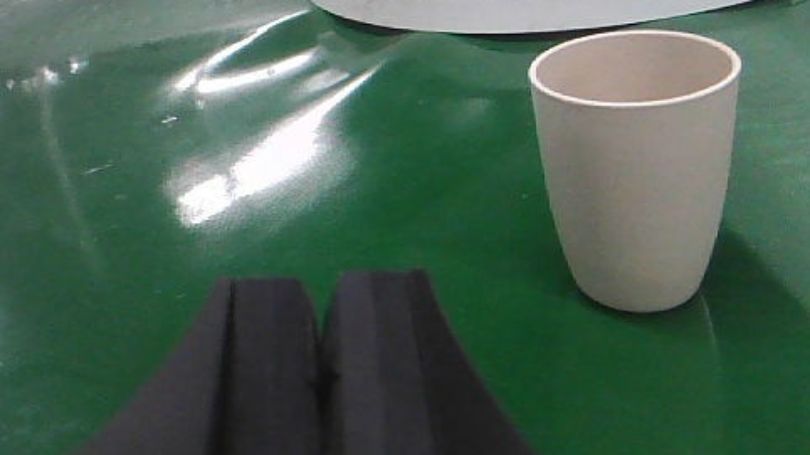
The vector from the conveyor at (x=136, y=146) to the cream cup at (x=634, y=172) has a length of 37.6 centimeters.
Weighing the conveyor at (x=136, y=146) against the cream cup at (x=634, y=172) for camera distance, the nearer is the cream cup.
